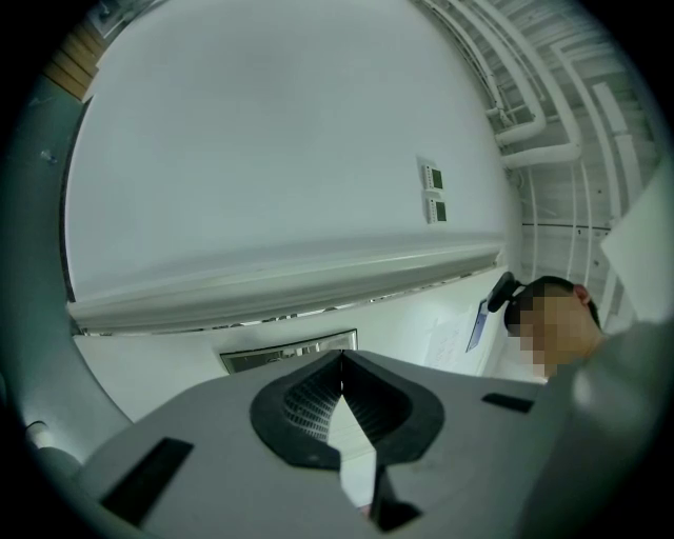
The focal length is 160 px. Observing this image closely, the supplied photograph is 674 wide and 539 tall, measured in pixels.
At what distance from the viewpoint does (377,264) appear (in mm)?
416

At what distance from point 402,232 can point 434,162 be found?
0.312 m

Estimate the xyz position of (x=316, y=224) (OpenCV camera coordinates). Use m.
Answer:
(-0.062, -0.106, 0.358)

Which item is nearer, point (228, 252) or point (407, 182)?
point (228, 252)

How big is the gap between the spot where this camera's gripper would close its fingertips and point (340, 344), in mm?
323

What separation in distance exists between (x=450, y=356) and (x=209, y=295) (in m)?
0.980

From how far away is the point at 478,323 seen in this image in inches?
27.32

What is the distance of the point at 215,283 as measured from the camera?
29.3cm

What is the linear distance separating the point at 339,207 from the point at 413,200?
242 mm

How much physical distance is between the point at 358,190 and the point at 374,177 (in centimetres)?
6.5

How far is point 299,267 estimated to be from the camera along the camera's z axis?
351mm

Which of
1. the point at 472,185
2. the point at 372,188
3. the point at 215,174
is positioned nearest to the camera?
the point at 215,174

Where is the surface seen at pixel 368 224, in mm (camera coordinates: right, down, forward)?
(65, -118, 400)

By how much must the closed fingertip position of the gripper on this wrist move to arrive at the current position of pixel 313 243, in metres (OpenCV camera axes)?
(-0.077, -0.115, 0.251)

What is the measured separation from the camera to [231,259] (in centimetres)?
30.5

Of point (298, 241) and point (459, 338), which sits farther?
point (459, 338)

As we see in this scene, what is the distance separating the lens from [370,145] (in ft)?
1.211

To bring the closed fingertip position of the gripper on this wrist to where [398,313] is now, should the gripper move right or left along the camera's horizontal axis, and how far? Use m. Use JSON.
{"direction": "right", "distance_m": 0.161}

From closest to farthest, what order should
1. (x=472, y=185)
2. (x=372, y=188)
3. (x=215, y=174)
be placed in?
1. (x=215, y=174)
2. (x=372, y=188)
3. (x=472, y=185)

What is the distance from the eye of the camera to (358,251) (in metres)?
0.396

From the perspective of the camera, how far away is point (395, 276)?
0.443m

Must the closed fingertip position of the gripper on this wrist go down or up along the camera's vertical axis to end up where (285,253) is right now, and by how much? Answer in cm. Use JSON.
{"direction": "up", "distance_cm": 9.2}

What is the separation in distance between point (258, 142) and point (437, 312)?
75.1 cm

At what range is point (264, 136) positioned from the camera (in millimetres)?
282

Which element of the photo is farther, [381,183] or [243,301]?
[381,183]

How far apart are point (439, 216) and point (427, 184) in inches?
4.62

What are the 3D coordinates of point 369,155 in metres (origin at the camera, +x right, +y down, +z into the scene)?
(0.071, -0.313, 0.373)
